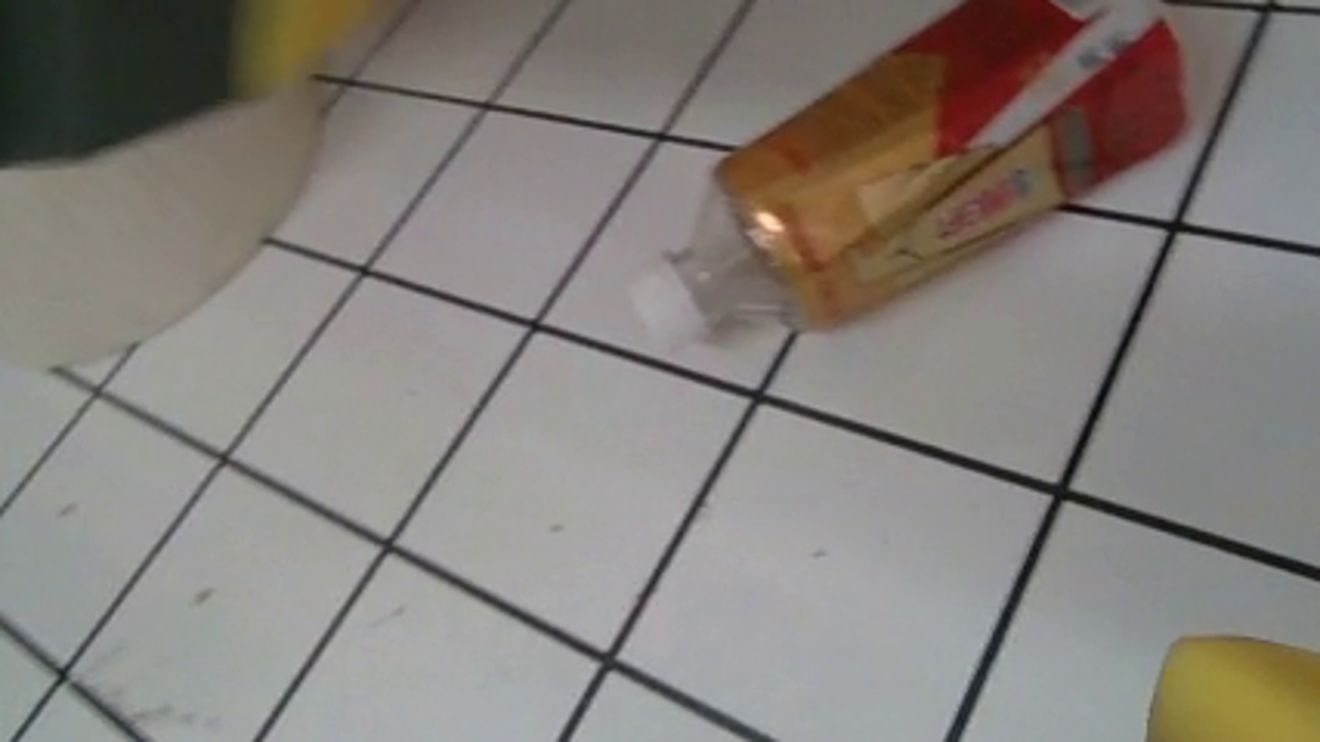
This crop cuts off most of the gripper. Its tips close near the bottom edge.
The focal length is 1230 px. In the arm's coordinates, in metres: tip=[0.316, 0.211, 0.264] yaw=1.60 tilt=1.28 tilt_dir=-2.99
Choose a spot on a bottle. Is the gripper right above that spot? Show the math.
Bottle: at (1040, 91)
Where the gripper would land: below the picture
Gap right in the picture ≈ 0.087 m
Gap up in the picture ≈ 0.253 m
Picture right, in the arm's axes = (cos(yaw), sin(yaw)) = (cos(1.60), sin(1.60)) = (-0.029, 1.000)
Picture up, in the arm's axes = (-sin(yaw), cos(yaw)) = (-1.000, -0.029)
Move = gap right * picture right + gap up * picture up = 0.087 * (-0.029, 1.000) + 0.253 * (-1.000, -0.029) = (-0.256, 0.080) m
Target = tip + move = (0.316, 0.211) + (-0.256, 0.080) = (0.060, 0.291) m
Length of the move = sqrt((-0.256)^2 + 0.080^2) = 0.268 m
Lined up (within 0.02 m)? 0.268 >= 0.02, so no
